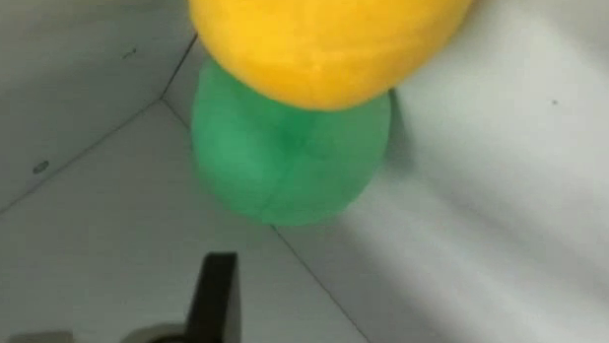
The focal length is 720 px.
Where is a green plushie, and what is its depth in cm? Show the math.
Position in the image: (290, 159)
Edges: (191, 133), (377, 168)
Apparent span = √((377 - 191)² + (168 - 133)²) = 189 px
Actual span ≈ 5.6 cm
Distance from the camera = focal length · actual span / apparent span = 720 · 5.6 / 189 = 21.3 cm
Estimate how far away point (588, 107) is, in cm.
18.4
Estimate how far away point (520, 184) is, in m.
0.218
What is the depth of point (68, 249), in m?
0.325
